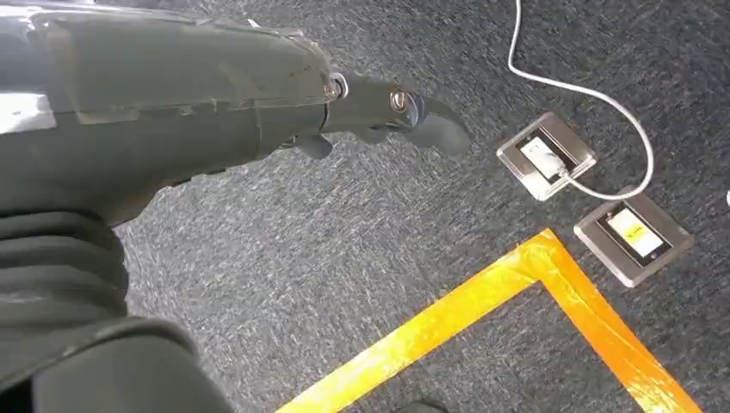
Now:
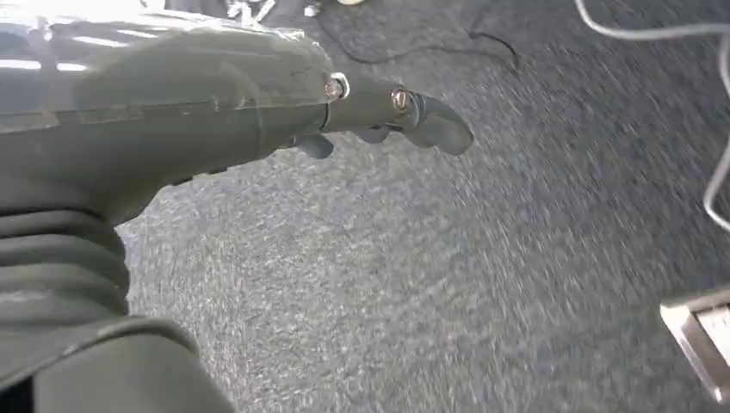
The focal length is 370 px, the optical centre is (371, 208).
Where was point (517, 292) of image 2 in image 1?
[395, 176]
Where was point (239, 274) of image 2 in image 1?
[156, 249]
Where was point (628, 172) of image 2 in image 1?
[455, 55]
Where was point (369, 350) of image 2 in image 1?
[291, 267]
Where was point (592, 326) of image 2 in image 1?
[454, 182]
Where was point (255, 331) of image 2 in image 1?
[186, 293]
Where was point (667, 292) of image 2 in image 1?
[498, 139]
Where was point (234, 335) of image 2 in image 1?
[168, 303]
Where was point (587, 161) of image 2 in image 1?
[423, 55]
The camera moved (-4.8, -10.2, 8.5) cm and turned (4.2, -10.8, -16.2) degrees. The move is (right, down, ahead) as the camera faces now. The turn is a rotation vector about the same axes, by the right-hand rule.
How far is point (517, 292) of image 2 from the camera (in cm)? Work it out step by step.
Match in image 1: (395, 176)
Lens distortion: small
Without the rotation = (395, 176) rotated by (-4.2, 10.8, 16.2) degrees = (470, 221)
Shift in y = 221 - 292 = -71 px
Pixels from centre = 221 - 208 = 13 px
Depth = (focal length · move down - pixels from centre · move ahead) / shift = (370 · (-10.2) - 13 · 8.5) / (-71) = (-3774 - 110.5) / (-71) = -3884.5 / (-71) = 54.7 cm
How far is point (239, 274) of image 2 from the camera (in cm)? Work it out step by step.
Match in image 1: (156, 249)
Lens distortion: small
Without the rotation = (156, 249) rotated by (-4.2, 10.8, 16.2) degrees = (233, 224)
Shift in y = 224 - 274 = -50 px
Pixels from centre = 224 - 208 = 16 px
Depth = (focal length · move down - pixels from centre · move ahead) / shift = (370 · (-10.2) - 16 · 8.5) / (-50) = (-3774 - 136) / (-50) = -3910 / (-50) = 78.2 cm
